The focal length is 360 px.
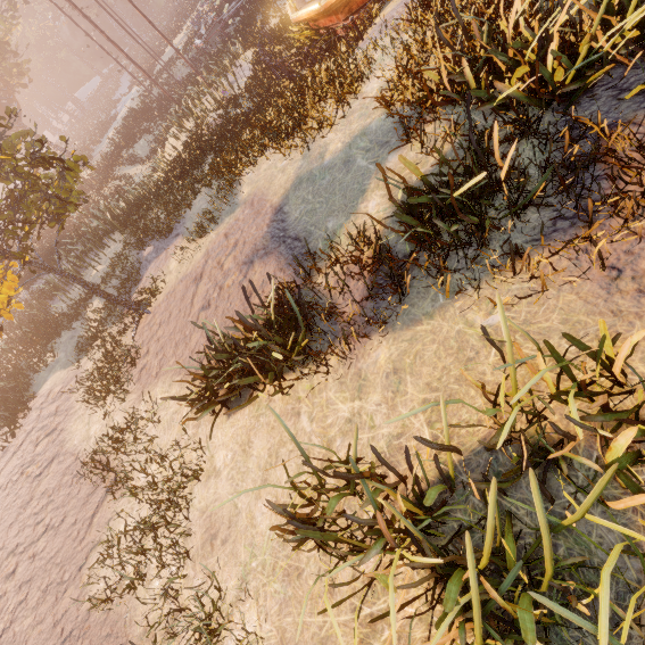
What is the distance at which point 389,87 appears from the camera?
7.42 metres

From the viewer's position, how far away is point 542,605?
2550 millimetres

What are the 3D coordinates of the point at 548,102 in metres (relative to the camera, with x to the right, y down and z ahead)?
(2.94, -2.85, 4.93)

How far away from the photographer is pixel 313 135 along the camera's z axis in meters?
8.86

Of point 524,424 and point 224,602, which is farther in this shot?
point 224,602

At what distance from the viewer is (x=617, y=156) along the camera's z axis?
4049 mm

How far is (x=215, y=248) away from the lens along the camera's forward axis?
9582 mm

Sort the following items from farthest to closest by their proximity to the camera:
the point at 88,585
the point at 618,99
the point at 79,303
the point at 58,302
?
1. the point at 58,302
2. the point at 79,303
3. the point at 88,585
4. the point at 618,99

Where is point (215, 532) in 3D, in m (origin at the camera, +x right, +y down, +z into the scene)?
(-1.56, 3.06, 5.14)

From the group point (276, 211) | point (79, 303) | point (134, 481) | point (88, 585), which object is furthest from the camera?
point (79, 303)

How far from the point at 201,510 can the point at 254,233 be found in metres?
5.87

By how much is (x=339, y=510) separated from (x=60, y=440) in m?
8.67

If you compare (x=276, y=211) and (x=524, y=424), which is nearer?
(x=524, y=424)

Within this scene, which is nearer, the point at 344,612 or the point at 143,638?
the point at 344,612

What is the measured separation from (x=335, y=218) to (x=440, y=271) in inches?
116

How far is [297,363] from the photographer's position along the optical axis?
5772mm

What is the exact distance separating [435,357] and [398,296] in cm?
112

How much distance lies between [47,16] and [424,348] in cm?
10944

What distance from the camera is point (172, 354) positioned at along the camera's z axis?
8.52 meters

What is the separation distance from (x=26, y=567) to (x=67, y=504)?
1.18m

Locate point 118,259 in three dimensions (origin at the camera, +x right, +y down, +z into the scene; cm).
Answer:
(-814, -248, 1439)

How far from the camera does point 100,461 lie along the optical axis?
7501mm

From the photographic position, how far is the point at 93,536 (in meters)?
6.52
